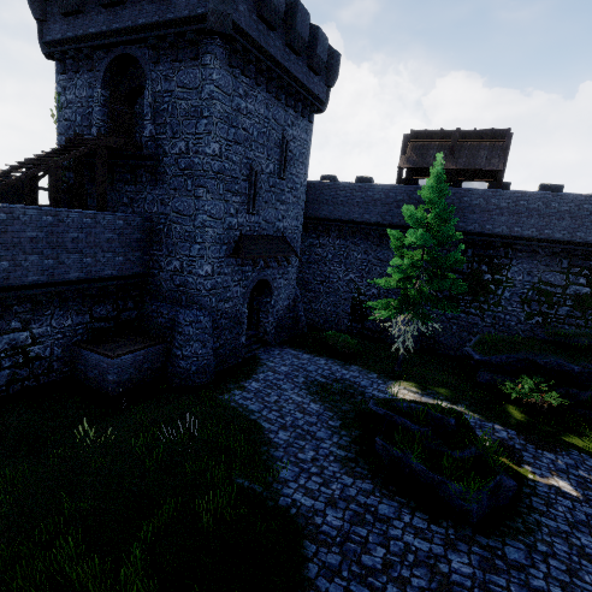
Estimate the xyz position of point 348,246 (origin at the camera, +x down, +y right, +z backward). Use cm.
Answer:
(-355, 375, -2811)

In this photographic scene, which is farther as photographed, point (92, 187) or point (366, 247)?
point (366, 247)

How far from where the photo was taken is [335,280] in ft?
94.6

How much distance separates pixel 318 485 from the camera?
10353mm

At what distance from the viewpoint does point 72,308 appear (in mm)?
14917

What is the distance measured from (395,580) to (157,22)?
64.1 ft

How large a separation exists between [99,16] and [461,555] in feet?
74.5

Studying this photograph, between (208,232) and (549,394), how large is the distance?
16.1m

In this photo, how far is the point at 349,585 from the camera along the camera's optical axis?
24.6 feet

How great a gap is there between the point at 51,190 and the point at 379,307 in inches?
569

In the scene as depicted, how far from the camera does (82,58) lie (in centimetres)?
1781

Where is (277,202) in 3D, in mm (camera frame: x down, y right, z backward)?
(-5042, -1039, -21120)

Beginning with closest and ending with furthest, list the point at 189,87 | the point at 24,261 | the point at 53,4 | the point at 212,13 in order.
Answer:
the point at 24,261, the point at 212,13, the point at 189,87, the point at 53,4

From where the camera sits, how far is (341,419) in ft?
48.3

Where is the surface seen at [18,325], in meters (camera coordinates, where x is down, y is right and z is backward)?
(1.06, -9.76, -13.13)

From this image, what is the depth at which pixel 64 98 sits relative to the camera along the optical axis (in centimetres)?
1865

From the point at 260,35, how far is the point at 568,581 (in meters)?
19.9

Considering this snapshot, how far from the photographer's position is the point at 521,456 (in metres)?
13.1

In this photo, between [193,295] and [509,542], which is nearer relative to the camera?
[509,542]

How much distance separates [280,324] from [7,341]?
47.0ft

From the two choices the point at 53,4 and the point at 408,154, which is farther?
the point at 408,154

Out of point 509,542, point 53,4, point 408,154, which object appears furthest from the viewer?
point 408,154

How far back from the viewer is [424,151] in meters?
26.0
